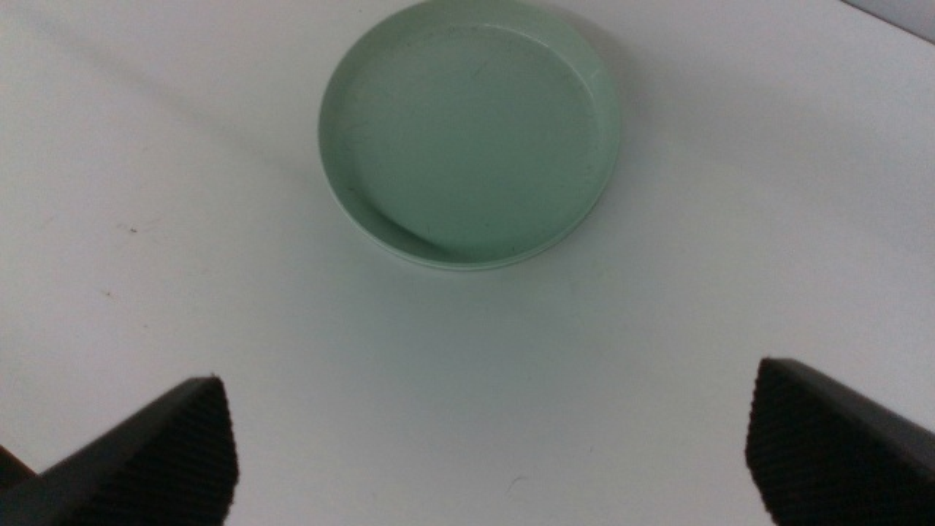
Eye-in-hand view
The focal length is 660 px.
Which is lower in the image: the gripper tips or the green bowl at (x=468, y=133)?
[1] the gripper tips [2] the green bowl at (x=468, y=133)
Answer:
1
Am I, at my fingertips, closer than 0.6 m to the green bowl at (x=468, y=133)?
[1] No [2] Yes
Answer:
2
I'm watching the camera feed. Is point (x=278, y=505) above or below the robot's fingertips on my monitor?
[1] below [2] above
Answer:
1
